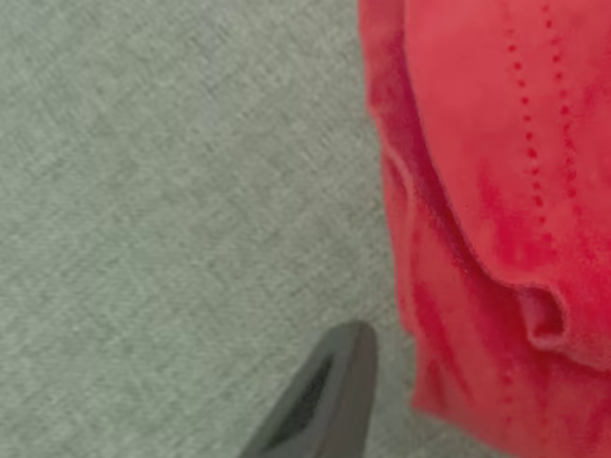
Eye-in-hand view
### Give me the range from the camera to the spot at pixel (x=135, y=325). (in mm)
143

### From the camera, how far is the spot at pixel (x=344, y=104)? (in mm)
144

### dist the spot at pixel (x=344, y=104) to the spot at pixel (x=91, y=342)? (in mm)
62

